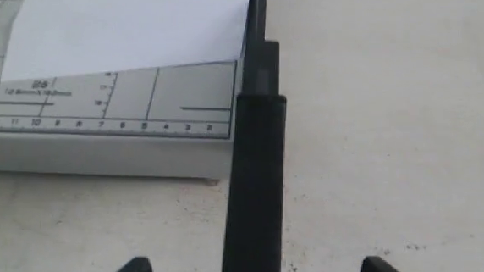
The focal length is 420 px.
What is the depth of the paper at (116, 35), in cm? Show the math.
Physical span ≈ 12.8 cm
Edge pixels: (11, 35), (243, 35)
Span in the image = 243 − 11 = 232 px
Depth = focal length × physical span ÷ span in the image = 420 × 12.8 ÷ 232 = 23.2 cm
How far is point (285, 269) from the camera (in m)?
0.195
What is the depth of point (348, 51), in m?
0.280
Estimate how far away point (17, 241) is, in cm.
20.4
